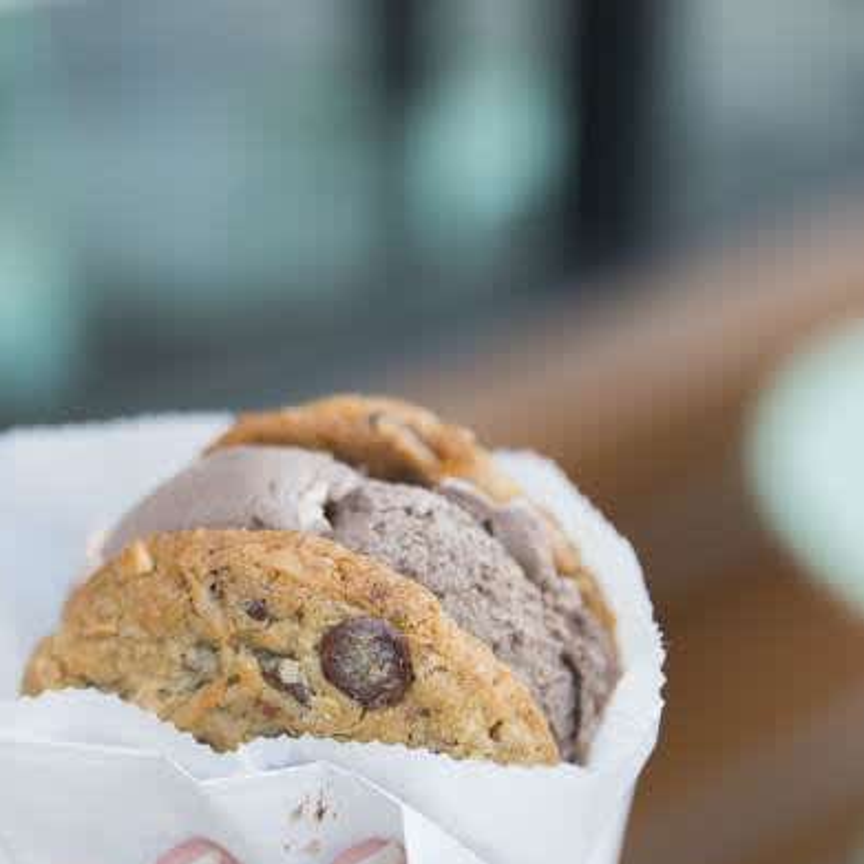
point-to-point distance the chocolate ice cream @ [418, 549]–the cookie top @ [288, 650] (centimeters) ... 2.5
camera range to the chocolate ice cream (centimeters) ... 43.3
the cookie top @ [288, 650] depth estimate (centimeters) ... 42.6
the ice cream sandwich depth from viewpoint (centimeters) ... 42.1
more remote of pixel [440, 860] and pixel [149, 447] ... pixel [149, 447]
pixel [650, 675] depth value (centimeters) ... 43.8
